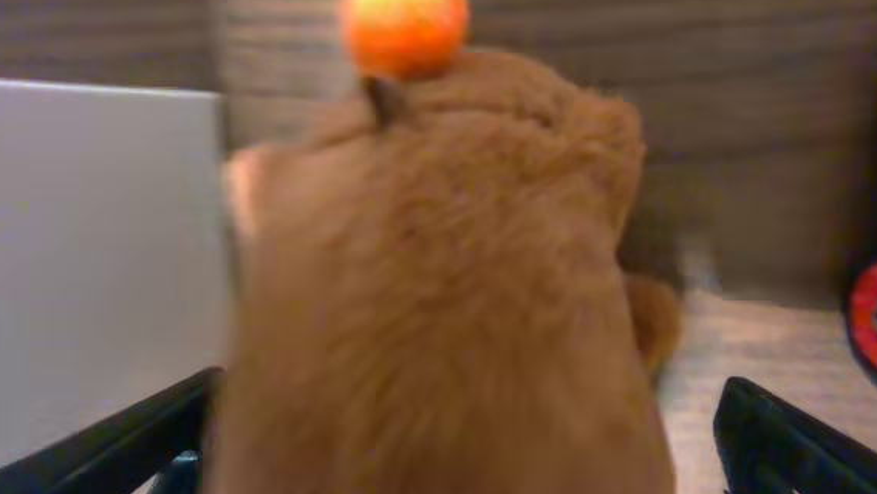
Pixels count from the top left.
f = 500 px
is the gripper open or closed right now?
It's open, with the two black fingers spread wide apart.
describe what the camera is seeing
A blurry close-up of a brown fuzzy plush-like object between two black gripper fingers, with a bright orange item above it, a flat grey-white item on the left, and part of something red and black at the right edge, all over a wood-grain surface.
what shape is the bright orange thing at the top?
round, like a ball
